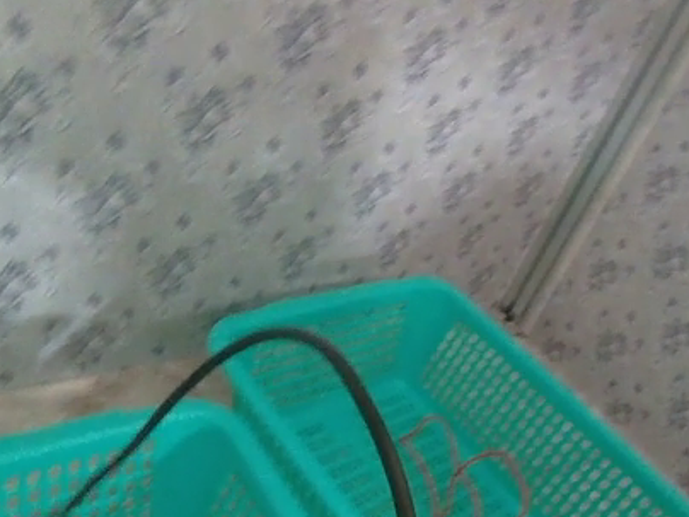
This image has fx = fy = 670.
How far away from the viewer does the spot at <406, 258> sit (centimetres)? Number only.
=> 69.6
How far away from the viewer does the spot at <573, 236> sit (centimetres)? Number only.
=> 80.5
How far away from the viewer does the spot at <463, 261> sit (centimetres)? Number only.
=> 76.3
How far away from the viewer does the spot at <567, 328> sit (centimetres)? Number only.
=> 83.3
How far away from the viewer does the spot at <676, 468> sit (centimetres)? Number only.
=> 72.7
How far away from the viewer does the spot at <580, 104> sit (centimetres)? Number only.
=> 70.2
